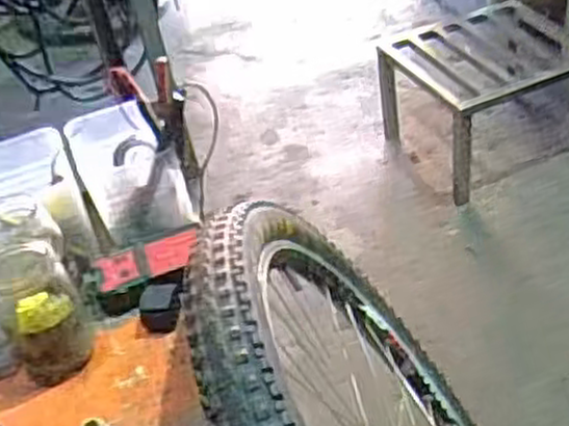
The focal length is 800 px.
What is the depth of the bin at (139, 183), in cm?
75.6
